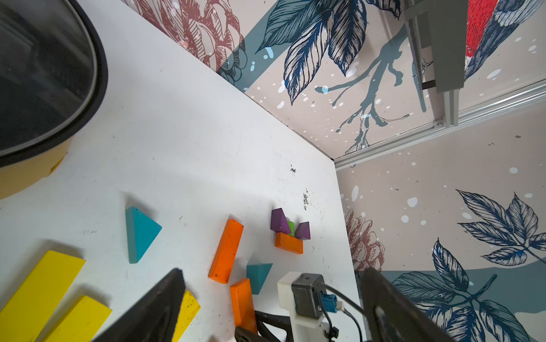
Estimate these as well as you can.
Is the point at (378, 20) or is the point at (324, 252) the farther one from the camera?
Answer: The point at (324, 252)
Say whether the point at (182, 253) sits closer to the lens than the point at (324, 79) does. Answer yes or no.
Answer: Yes
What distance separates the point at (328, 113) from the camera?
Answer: 25.0in
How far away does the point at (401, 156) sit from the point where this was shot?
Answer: 29.4in
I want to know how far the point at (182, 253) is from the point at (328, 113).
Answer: 21.9in
